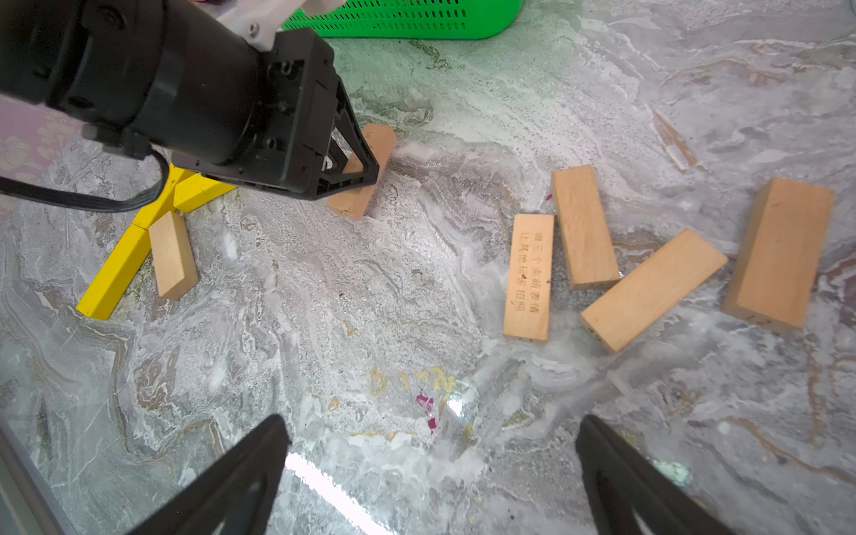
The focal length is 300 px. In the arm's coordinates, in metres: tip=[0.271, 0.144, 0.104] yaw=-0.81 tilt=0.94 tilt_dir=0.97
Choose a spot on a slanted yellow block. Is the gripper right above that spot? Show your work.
Slanted yellow block: at (96, 305)
Where the gripper would land: (472, 425)
Gap right in the image ~ -0.357 m
Gap up in the image ~ 0.093 m
Image right, in the arm's axes = (cos(yaw), sin(yaw)) = (cos(-0.81), sin(-0.81)) = (0.689, -0.724)
Image up, in the arm's axes = (-sin(yaw), cos(yaw)) = (0.724, 0.689)
Move = gap right * image right + gap up * image up = -0.357 * (0.689, -0.724) + 0.093 * (0.724, 0.689) = (-0.179, 0.323) m
Target = tip + move = (0.271, 0.144) + (-0.179, 0.323) = (0.092, 0.467) m
Distance to move = sqrt((-0.179)**2 + 0.323**2) = 0.369 m
Lined up (within 0.02 m)? 0.369 >= 0.02, so no
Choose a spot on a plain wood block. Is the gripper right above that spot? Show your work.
Plain wood block: at (667, 277)
Where the gripper would land: (472, 425)
Gap right in the image ~ 0.112 m
Gap up in the image ~ 0.068 m
Image right, in the arm's axes = (cos(yaw), sin(yaw)) = (cos(-0.81), sin(-0.81)) = (0.689, -0.724)
Image up, in the arm's axes = (-sin(yaw), cos(yaw)) = (0.724, 0.689)
Move = gap right * image right + gap up * image up = 0.112 * (0.689, -0.724) + 0.068 * (0.724, 0.689) = (0.126, -0.034) m
Target = tip + move = (0.271, 0.144) + (0.126, -0.034) = (0.397, 0.110) m
Distance to move = sqrt(0.126**2 + (-0.034)**2) = 0.131 m
Lined up (within 0.02 m)? 0.131 >= 0.02, so no
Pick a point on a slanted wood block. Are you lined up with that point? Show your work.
Slanted wood block: at (530, 270)
Where the gripper would land: (472, 425)
Gap right in the image ~ 0.043 m
Gap up in the image ~ 0.080 m
Image right, in the arm's axes = (cos(yaw), sin(yaw)) = (cos(-0.81), sin(-0.81)) = (0.689, -0.724)
Image up, in the arm's axes = (-sin(yaw), cos(yaw)) = (0.724, 0.689)
Move = gap right * image right + gap up * image up = 0.043 * (0.689, -0.724) + 0.080 * (0.724, 0.689) = (0.088, 0.024) m
Target = tip + move = (0.271, 0.144) + (0.088, 0.024) = (0.359, 0.168) m
Distance to move = sqrt(0.088**2 + 0.024**2) = 0.091 m
Lined up (within 0.02 m)? 0.091 >= 0.02, so no
